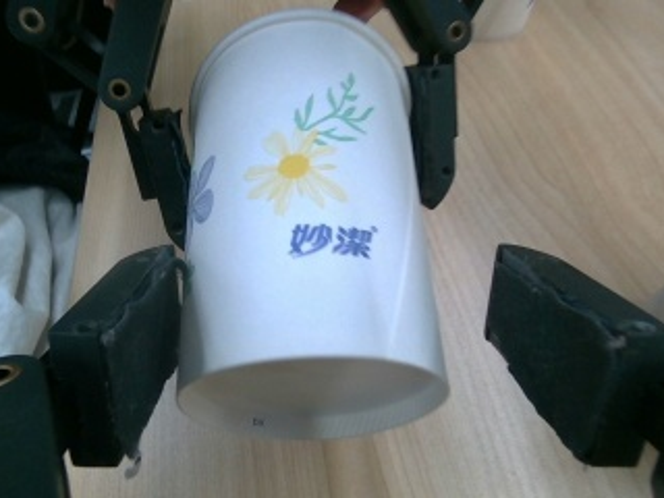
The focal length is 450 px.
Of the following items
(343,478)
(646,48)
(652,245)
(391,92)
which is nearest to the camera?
(391,92)

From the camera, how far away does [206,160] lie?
10.2 cm

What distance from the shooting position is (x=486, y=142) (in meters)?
0.26

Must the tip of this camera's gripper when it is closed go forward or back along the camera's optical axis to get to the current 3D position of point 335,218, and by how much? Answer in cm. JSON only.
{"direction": "back", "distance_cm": 2.4}

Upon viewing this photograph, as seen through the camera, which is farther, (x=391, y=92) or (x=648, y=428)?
(x=391, y=92)

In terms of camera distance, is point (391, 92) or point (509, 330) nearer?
point (509, 330)

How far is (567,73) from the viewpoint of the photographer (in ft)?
0.94

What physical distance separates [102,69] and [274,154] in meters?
0.05

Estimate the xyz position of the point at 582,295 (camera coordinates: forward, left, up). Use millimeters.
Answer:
(76, -40, -8)

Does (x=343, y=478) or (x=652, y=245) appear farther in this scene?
(x=652, y=245)

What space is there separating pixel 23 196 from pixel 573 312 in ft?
1.08

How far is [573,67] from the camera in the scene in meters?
0.29

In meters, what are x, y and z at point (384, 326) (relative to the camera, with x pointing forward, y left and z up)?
(0.072, -0.008, -0.012)

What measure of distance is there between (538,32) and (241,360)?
1.077ft

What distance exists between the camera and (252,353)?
0.220 ft

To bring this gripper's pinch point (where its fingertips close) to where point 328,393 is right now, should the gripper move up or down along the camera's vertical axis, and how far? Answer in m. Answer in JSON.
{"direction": "down", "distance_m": 0.023}

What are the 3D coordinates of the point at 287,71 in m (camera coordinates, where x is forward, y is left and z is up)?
(0.102, 0.010, 0.040)

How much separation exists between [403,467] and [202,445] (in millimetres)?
81

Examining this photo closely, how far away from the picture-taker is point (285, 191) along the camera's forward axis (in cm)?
9.1

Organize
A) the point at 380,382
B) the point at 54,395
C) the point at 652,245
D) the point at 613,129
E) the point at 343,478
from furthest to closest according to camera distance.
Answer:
the point at 613,129, the point at 652,245, the point at 343,478, the point at 380,382, the point at 54,395

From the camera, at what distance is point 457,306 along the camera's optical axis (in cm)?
20.7

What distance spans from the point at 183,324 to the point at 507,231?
0.19 metres

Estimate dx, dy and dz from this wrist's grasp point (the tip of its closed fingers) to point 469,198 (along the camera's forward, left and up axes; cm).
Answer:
(12.6, -7.1, 3.3)

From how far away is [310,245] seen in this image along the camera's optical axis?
8.6 centimetres

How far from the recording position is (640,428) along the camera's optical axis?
71mm

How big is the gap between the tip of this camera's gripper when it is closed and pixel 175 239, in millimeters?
47

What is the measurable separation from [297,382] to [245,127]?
0.06m
